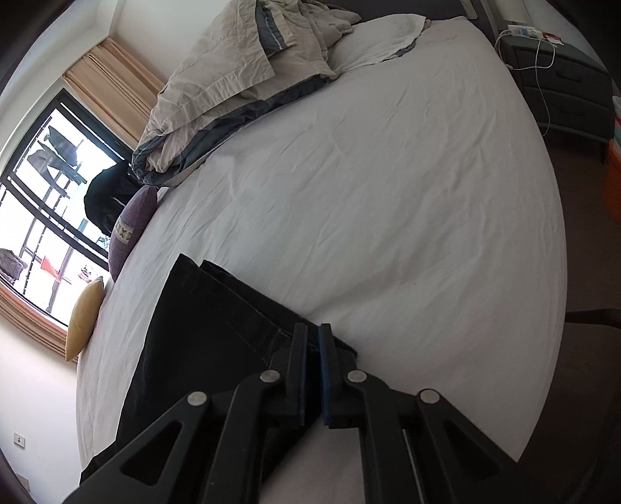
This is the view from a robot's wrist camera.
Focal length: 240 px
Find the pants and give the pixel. (202,330)
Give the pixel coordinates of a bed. (388,194)
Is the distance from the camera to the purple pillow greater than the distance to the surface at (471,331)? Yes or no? yes
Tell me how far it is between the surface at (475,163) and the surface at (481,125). I'd say 7.5 centimetres.
